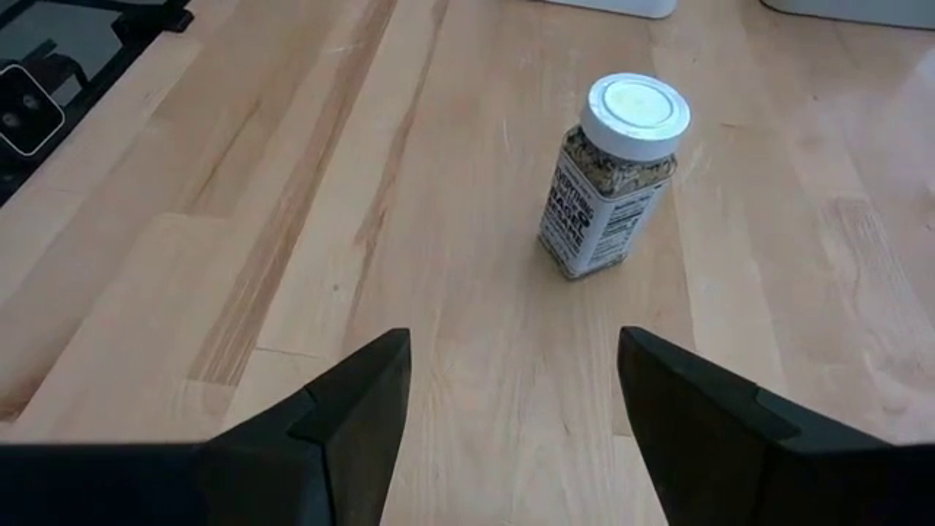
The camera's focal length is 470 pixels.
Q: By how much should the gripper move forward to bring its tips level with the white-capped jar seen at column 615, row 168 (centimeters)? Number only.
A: 11.6
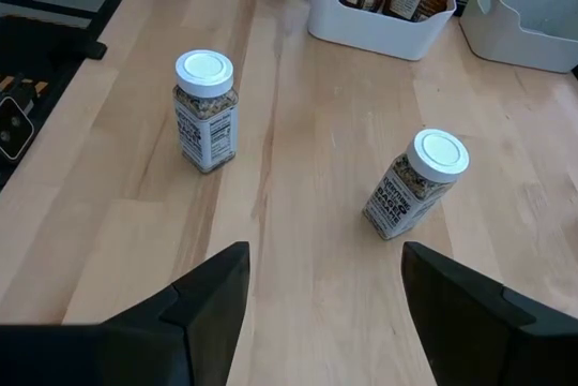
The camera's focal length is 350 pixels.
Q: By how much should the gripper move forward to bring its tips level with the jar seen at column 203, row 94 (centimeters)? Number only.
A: 18.1
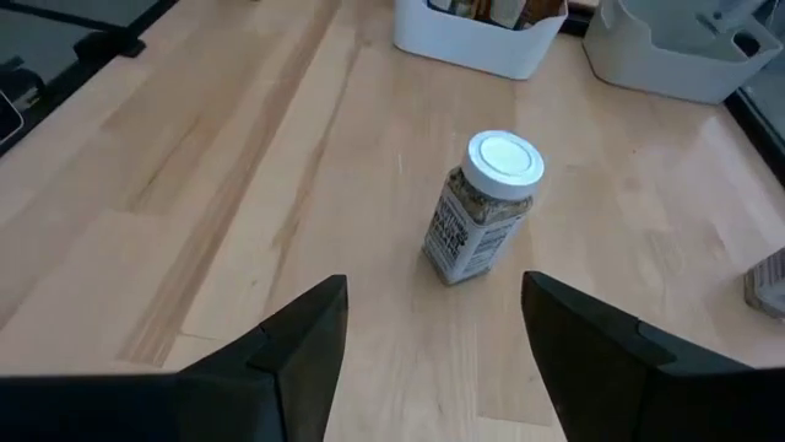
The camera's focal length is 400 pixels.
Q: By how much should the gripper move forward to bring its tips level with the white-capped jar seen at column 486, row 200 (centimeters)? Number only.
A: 12.1
